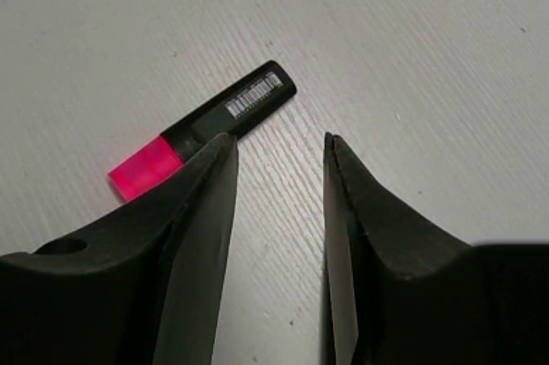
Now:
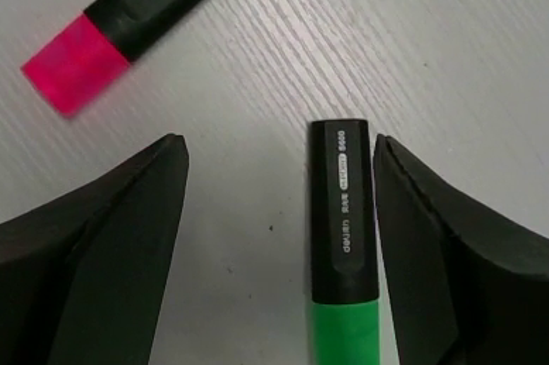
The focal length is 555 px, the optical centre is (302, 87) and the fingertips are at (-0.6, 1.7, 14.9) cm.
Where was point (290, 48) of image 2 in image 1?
[314, 173]
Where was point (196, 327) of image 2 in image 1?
out of view
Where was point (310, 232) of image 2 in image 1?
[324, 328]
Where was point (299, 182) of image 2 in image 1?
[317, 285]
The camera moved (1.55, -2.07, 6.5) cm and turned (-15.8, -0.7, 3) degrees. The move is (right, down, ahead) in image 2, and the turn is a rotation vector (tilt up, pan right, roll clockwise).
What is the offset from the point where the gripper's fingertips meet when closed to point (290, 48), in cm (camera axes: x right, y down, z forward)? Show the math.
In image 1: (314, 173)
Lens distortion: small
With the camera's turn undone = (314, 173) rotated by (15.8, 0.7, -3) degrees = (321, 18)
Disparity in x = 321 - 290 = 31 px
Pixels from centre = 321 - 302 = 19 px
Depth = (focal length * move right - pixels from centre * move ahead) / disparity = (555 * 1.55 - 19 * 6.5) / 31 = (860.25 - 123.5) / 31 = 736.75 / 31 = 23.8 cm
Right of the camera = (x - centre x) * depth / focal length = (290 - 302) * 23.8 / 555 = -0.5 cm
Down from the camera = (y - centre y) * depth / focal length = (48 - 87) * 23.8 / 555 = -1.7 cm
From the fingertips = (right, down, depth) - fingertips = (-0.5, -1.7, 23.8) - (-0.6, 1.7, 14.9) = (0.1, -3.4, 8.9) cm
Is that point where the fingertips would close? no
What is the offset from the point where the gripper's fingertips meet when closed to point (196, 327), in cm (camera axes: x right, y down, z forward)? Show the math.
In image 1: out of view, so can't triangulate
Estimated depth ≈ 22.6 cm
Right of the camera = (x - centre x) * depth / focal length = (196 - 302) * 22.6 / 555 = -4.3 cm
Down from the camera = (y - centre y) * depth / focal length = (327 - 87) * 22.6 / 555 = 9.8 cm
From the fingertips = (right, down, depth) - fingertips = (-4.3, 9.8, 22.6) - (-0.6, 1.7, 14.9) = (-3.7, 8.1, 7.7) cm
Is that point where the fingertips would close? no
